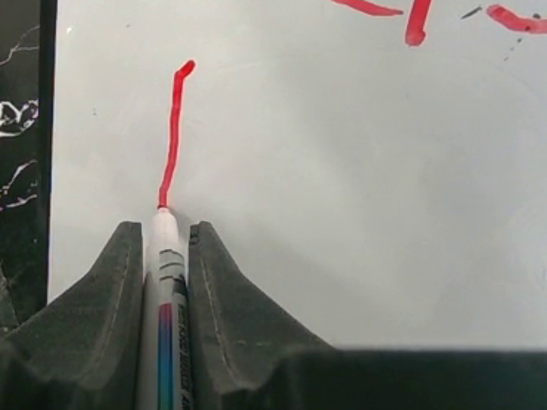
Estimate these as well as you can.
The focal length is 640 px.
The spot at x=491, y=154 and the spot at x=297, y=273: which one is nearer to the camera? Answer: the spot at x=491, y=154
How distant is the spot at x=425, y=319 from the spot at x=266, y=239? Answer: roughly 0.047 m
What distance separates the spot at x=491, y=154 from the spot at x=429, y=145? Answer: roughly 0.013 m
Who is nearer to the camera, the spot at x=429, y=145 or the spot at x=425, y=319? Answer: the spot at x=429, y=145
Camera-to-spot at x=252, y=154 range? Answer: roughly 0.174 m
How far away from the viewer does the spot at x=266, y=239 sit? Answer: roughly 0.189 m
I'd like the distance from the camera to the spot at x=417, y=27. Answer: roughly 0.136 m
